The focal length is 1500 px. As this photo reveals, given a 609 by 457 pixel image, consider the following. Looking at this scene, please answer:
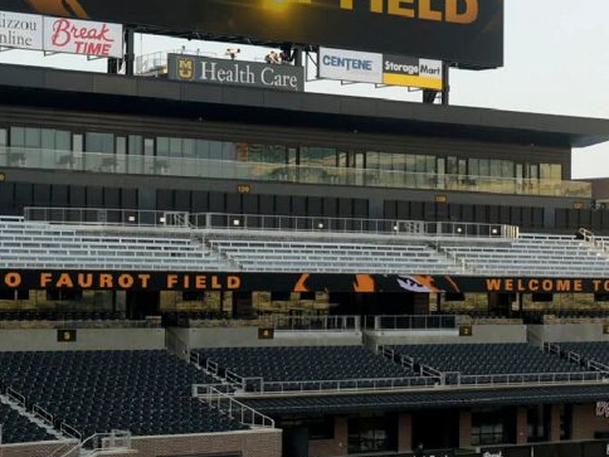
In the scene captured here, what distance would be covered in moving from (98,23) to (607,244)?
94.1ft

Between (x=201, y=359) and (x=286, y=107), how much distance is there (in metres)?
12.7

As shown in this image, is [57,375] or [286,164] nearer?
[57,375]

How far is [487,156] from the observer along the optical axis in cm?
7185

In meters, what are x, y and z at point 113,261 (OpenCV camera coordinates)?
(-7.12, 1.22, 56.17)

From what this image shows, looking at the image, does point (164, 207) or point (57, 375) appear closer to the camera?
point (57, 375)

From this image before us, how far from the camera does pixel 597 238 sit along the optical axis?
74.5 meters

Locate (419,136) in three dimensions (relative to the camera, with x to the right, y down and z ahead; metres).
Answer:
(5.36, -4.27, 69.78)

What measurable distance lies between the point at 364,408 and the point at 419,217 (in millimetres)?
17363

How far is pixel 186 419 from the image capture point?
4907cm

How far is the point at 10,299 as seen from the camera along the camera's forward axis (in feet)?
183

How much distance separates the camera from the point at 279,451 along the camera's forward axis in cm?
4985

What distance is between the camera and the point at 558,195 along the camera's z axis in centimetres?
7402

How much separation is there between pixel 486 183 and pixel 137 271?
23.2 m

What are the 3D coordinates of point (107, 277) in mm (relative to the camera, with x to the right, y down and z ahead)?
(-6981, 1742, 53322)

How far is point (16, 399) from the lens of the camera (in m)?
48.9

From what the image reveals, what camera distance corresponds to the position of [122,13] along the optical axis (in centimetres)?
5928

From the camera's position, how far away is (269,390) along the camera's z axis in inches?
2153

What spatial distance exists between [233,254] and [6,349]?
10952 millimetres

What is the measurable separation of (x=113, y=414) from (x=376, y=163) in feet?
79.2

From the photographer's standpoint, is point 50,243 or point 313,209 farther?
point 313,209
